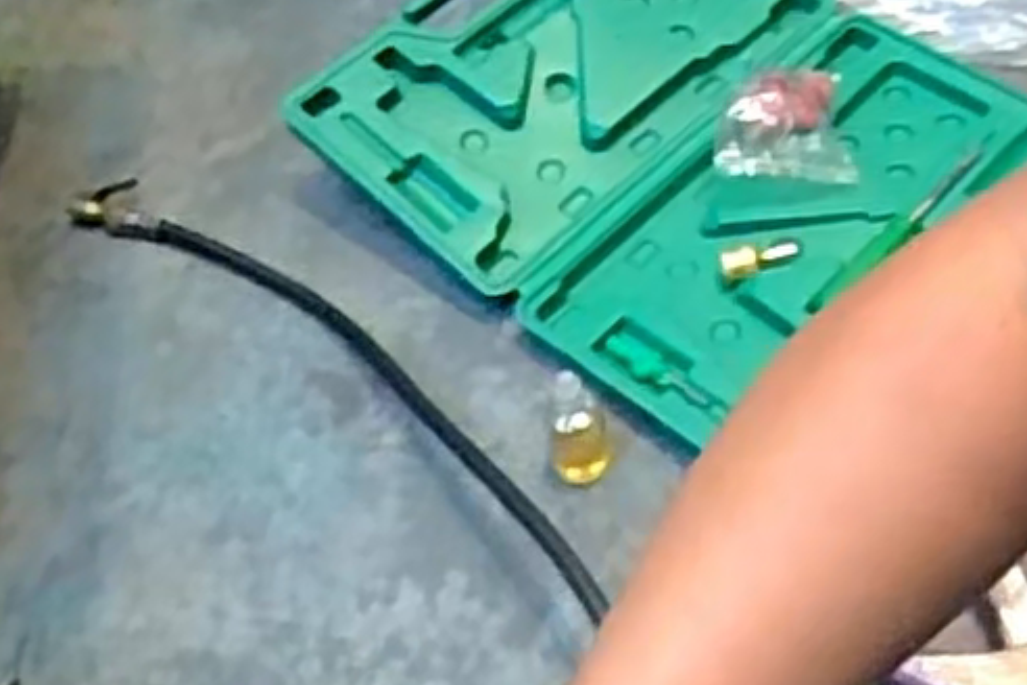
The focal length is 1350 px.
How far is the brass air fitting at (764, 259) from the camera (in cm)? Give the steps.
Opposite edges: (719, 271), (799, 244)
True size ~ 5.0 cm
Size in the image = sqrt((799 - 719)**2 + (271 - 244)**2) = 84 px
Depth = focal length * true size / size in the image = 1350 * 5.0 / 84 = 80.4 cm
